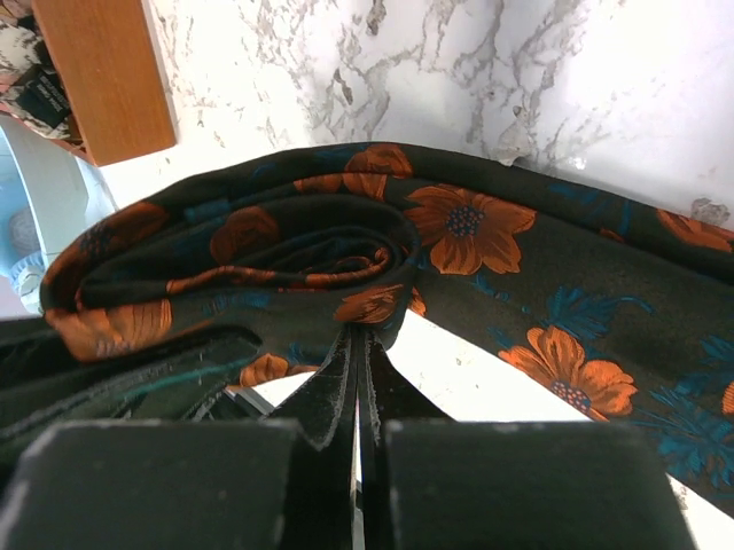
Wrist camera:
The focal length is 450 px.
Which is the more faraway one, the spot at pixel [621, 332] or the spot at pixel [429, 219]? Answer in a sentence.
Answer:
The more distant is the spot at pixel [429, 219].
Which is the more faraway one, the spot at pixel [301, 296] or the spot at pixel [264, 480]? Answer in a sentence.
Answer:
The more distant is the spot at pixel [301, 296].
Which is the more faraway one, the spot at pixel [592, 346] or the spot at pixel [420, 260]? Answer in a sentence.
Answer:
The more distant is the spot at pixel [420, 260].
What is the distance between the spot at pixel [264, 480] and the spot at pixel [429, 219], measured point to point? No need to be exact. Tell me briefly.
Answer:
Approximately 11 centimetres.
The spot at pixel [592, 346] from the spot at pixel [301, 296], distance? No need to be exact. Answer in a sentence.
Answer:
I get 8 centimetres.
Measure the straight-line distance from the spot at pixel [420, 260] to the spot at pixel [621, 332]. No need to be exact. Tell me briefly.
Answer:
6 centimetres
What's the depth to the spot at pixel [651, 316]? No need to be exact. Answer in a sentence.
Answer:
It's about 11 centimetres away.
